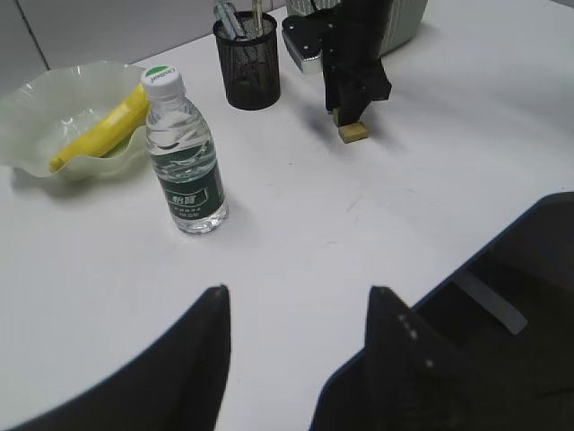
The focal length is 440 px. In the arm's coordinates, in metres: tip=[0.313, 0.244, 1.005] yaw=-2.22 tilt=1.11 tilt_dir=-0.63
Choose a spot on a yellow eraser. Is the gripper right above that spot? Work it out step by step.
Yellow eraser: pixel (353, 132)
Where the gripper would land: below the image
Error right in the image ≈ 0.066 m
Error up in the image ≈ 0.363 m
Image right, in the arm's axes = (cos(yaw), sin(yaw)) = (cos(-2.22), sin(-2.22)) = (-0.605, -0.797)
Image up, in the arm's axes = (-sin(yaw), cos(yaw)) = (0.797, -0.605)
Move = error right · image right + error up · image up = 0.066 · (-0.605, -0.797) + 0.363 · (0.797, -0.605) = (0.249, -0.272) m
Goal = tip + move = (0.313, 0.244) + (0.249, -0.272) = (0.562, -0.028) m
Distance to move = √(0.249² + (-0.272)²) = 0.369 m
Lined up (within 0.02 m)? 0.369 ≥ 0.02, so no
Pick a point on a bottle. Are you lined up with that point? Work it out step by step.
Bottle: pixel (180, 141)
Where the gripper would land: below the image
Error right in the image ≈ -0.098 m
Error up in the image ≈ 0.225 m
Image right, in the arm's axes = (cos(yaw), sin(yaw)) = (cos(-2.22), sin(-2.22)) = (-0.605, -0.797)
Image up, in the arm's axes = (-sin(yaw), cos(yaw)) = (0.797, -0.605)
Move = error right · image right + error up · image up = -0.098 · (-0.605, -0.797) + 0.225 · (0.797, -0.605) = (0.239, -0.058) m
Goal = tip + move = (0.313, 0.244) + (0.239, -0.058) = (0.552, 0.186) m
Distance to move = √(0.239² + (-0.058)²) = 0.246 m
Lined up (within 0.02 m)? 0.246 ≥ 0.02, so no
